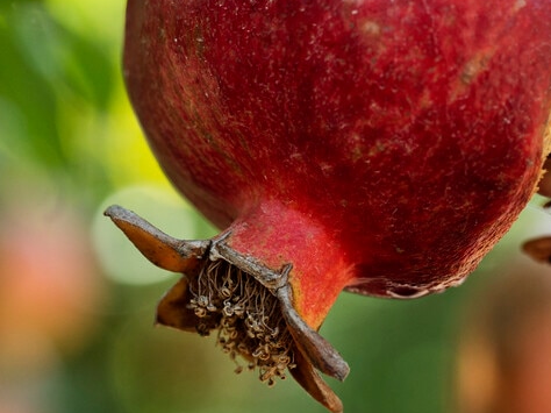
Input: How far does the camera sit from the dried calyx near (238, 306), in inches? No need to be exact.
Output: 12
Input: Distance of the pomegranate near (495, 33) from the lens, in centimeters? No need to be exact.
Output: 29
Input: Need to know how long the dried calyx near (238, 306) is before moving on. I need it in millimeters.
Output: 38
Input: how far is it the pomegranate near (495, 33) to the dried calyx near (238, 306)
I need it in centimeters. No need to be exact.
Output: 5
